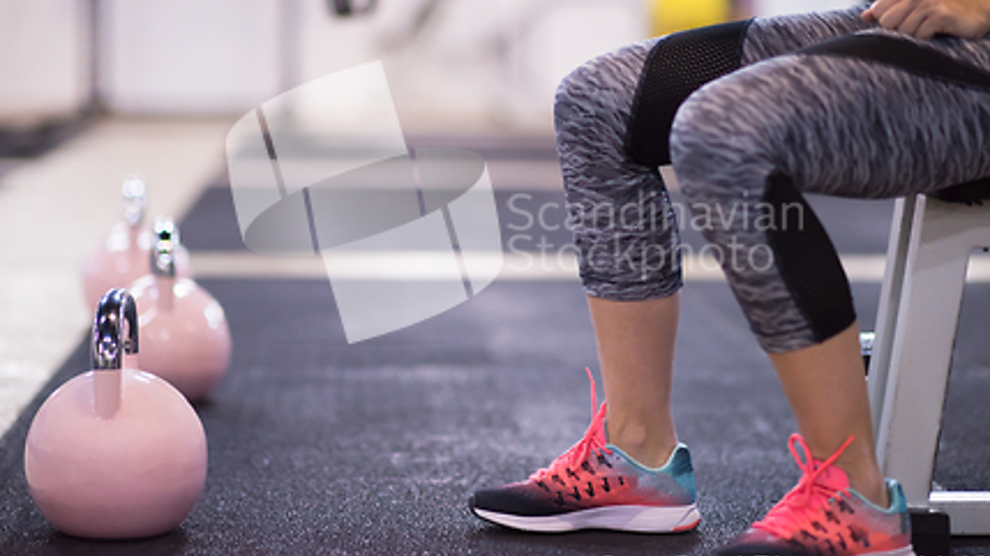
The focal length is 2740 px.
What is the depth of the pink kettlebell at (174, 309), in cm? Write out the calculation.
Endpoints: (167, 220), (190, 400)
Actual size: about 24.1 cm
Size in the image = sqrt((190 - 167)^2 + (400 - 220)^2) = 181 px
Depth = focal length * actual size / size in the image = 2740 * 24.1 / 181 = 364.8 cm
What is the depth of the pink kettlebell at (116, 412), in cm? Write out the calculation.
Endpoints: (116, 288), (114, 538)
Actual size: about 27.3 cm
Size in the image = sqrt((116 - 114)^2 + (538 - 288)^2) = 250 px
Depth = focal length * actual size / size in the image = 2740 * 27.3 / 250 = 299.2 cm
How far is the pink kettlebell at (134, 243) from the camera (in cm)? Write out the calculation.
Endpoints: (135, 176), (90, 310)
Actual size: about 20.7 cm
Size in the image = sqrt((135 - 90)^2 + (310 - 176)^2) = 141 px
Depth = focal length * actual size / size in the image = 2740 * 20.7 / 141 = 402.3 cm
